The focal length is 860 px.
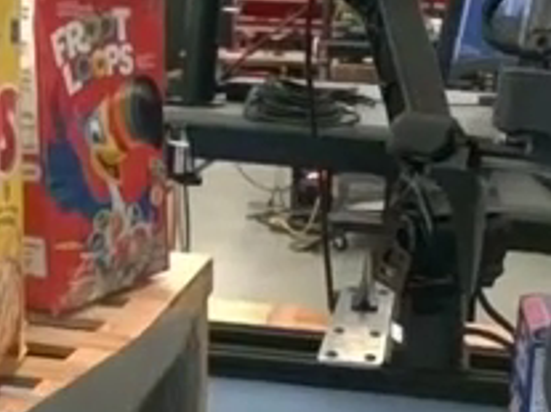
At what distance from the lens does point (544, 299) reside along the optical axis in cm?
50.4

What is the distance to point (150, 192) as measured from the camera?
1.177 ft

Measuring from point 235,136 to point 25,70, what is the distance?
81.9 centimetres

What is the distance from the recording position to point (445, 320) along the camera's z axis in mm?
644

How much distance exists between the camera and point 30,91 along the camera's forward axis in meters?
0.297

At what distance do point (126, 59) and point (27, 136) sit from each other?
0.056m

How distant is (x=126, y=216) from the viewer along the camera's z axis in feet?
1.133

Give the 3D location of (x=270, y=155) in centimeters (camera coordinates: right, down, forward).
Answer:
(-0.6, -6.4, 109.5)

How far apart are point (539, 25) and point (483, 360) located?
29.0 cm

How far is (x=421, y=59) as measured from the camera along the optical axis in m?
0.662

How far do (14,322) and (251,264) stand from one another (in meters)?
3.310

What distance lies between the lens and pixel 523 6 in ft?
1.685

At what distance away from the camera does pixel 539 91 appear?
0.439m

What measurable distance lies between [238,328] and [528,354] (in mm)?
322

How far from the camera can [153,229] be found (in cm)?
36.4

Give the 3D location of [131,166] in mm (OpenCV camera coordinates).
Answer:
(-57, -16, 346)

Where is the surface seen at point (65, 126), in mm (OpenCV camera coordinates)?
(-75, -29, 310)
